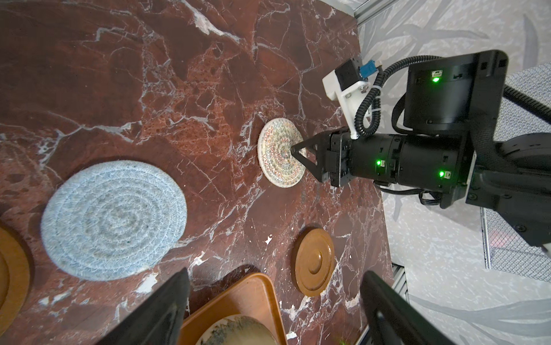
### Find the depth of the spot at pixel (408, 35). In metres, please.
0.494 metres.

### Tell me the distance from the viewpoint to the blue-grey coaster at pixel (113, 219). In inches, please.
7.1 inches.

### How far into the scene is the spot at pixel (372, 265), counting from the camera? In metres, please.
0.503 metres.

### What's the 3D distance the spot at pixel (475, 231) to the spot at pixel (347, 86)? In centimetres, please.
52.7 centimetres.

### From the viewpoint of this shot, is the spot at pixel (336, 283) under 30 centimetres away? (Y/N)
N.

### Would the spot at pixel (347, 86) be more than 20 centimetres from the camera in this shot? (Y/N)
Y.

